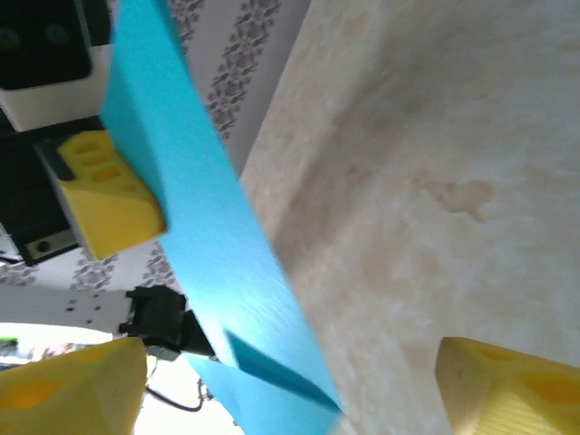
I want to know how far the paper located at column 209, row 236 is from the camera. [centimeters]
About 10.6 centimeters from the camera.
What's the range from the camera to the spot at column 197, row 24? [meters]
Roughly 0.662 meters.
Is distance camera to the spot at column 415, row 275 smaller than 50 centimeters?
yes
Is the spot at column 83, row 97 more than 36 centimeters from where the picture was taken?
no
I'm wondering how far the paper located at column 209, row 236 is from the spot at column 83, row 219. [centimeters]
Just about 6.1 centimeters.
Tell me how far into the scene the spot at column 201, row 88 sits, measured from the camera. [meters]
Roughly 0.701 meters from the viewpoint.
